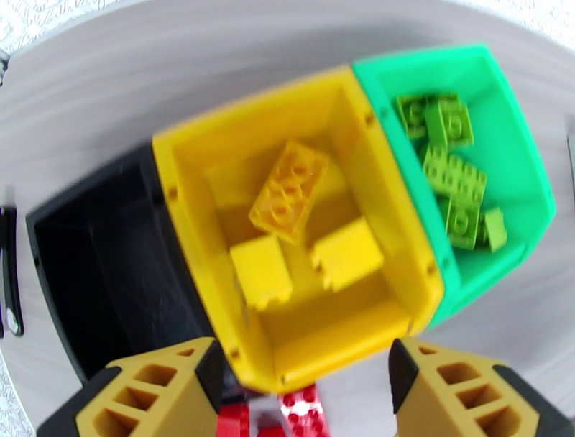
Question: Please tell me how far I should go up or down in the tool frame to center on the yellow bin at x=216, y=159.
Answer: 25 mm up.

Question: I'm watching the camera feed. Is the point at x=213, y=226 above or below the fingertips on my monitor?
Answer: Above.

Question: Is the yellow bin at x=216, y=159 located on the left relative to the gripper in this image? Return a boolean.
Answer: True

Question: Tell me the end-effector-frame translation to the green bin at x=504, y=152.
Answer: 159 mm right; 39 mm up; 129 mm forward.

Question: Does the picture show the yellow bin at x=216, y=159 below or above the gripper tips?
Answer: Above.

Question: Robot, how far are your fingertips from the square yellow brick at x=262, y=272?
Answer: About 100 mm.

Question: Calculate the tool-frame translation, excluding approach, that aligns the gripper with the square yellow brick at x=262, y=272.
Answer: 24 mm left; 35 mm down.

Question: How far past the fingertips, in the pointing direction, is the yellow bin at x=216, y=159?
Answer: About 134 mm.

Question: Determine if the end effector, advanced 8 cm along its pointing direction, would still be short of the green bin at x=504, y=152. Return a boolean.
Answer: True

